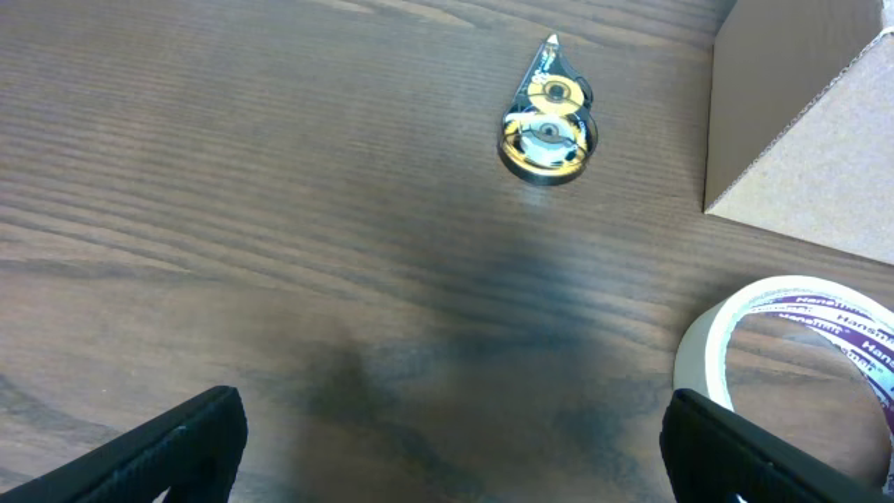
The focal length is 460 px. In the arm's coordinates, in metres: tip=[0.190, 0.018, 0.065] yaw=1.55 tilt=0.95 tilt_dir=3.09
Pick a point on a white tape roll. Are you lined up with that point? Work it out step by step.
White tape roll: at (812, 301)
Where the gripper would land if it went straight down: (438, 446)
Error right in the image ≈ 0.144 m
Error up in the image ≈ 0.052 m
Image right, in the arm's axes = (cos(yaw), sin(yaw)) = (cos(1.55), sin(1.55)) = (0.021, 1.000)
Image up, in the arm's axes = (-sin(yaw), cos(yaw)) = (-1.000, 0.021)
Move = error right × image right + error up × image up = 0.144 × (0.021, 1.000) + 0.052 × (-1.000, 0.021) = (-0.049, 0.145) m
Target = tip + move = (0.190, 0.018) + (-0.049, 0.145) = (0.141, 0.163) m
Length of the move = √((-0.049)² + 0.145²) = 0.153 m
Lined up (within 0.02 m)? 0.153 ≥ 0.02, so no
